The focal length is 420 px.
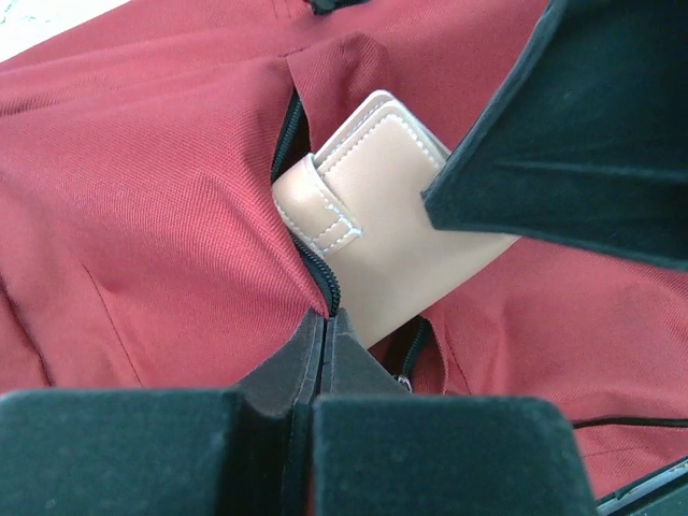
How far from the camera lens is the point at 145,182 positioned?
0.518 feet

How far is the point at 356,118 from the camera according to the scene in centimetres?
14.5

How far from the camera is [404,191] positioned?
0.493ft

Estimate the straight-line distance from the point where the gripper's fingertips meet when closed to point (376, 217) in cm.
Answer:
4.0

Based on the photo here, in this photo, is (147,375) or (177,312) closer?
(177,312)

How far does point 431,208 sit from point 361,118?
4.0 centimetres

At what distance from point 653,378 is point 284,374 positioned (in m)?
0.221

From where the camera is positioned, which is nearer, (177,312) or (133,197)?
(133,197)

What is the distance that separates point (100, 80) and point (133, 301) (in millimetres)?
106

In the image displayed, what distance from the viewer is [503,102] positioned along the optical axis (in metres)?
0.101

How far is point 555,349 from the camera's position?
22.9 cm

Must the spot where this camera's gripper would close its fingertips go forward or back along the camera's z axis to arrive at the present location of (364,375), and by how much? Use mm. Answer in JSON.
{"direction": "back", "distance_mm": 62}

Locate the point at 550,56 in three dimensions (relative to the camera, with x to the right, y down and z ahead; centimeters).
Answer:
(4.3, -4.3, 8.8)

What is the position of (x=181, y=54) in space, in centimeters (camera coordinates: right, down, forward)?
(-7.9, -10.0, 20.0)

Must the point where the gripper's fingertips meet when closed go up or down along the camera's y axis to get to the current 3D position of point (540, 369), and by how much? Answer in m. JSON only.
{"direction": "down", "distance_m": 0.040}

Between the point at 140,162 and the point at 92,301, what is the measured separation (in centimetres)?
9.8

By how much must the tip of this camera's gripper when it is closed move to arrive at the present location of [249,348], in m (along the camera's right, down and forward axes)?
(-0.034, 0.017, 0.025)

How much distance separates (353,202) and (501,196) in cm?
5.3

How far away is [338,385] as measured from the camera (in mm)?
81

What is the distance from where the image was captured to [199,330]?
186 mm

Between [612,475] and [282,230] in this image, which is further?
[612,475]

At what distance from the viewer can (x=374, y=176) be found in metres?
0.149

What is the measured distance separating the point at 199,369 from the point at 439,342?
11.8cm

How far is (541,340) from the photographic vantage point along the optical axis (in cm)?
23.0

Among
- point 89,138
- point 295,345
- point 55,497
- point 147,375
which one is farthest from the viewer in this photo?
point 147,375

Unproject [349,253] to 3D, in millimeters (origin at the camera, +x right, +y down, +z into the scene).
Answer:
(1, -4, 162)

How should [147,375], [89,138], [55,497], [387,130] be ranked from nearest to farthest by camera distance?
[55,497] → [387,130] → [89,138] → [147,375]
